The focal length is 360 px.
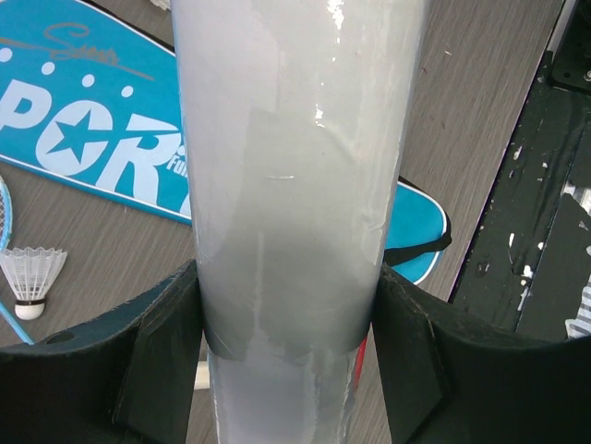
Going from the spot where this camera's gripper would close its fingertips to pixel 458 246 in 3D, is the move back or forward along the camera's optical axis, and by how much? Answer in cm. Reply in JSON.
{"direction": "forward", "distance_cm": 21.6}

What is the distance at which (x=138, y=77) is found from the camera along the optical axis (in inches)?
17.78

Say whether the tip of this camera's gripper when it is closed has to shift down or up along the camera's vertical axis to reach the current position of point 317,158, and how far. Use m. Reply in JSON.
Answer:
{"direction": "up", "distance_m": 0.033}

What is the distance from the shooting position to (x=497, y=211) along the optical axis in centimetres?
36.8

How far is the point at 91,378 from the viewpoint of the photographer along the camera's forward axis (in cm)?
6.0

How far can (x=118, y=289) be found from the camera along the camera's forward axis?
1.319ft

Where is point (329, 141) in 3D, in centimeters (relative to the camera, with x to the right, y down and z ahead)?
(0.7, -1.9, 8.3)

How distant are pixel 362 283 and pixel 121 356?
0.215ft

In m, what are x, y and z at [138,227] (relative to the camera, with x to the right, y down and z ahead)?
(-0.182, 0.003, 0.417)

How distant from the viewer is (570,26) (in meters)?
0.399

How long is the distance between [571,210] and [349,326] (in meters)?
0.356

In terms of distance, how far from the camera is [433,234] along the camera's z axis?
348mm

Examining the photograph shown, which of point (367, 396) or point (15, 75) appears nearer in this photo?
point (367, 396)

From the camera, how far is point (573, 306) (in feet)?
1.097

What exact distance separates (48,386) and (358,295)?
0.257 feet

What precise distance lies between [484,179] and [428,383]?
351 millimetres

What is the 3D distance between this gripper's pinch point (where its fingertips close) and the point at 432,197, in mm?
278

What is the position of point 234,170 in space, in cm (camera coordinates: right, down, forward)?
(-1.5, -1.3, 8.6)

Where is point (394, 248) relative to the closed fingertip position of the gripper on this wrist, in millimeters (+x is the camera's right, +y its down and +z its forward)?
(99, 5, 202)

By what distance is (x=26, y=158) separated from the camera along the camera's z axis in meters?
0.445

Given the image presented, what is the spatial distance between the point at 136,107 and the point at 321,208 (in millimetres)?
432

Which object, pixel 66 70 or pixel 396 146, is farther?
pixel 66 70

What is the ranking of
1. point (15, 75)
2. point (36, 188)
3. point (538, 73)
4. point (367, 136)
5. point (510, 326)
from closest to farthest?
point (367, 136), point (510, 326), point (538, 73), point (36, 188), point (15, 75)

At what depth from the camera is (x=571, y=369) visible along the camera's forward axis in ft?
0.147

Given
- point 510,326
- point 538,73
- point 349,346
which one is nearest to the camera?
point 349,346

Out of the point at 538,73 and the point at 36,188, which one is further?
the point at 36,188

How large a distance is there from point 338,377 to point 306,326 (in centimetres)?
2.6
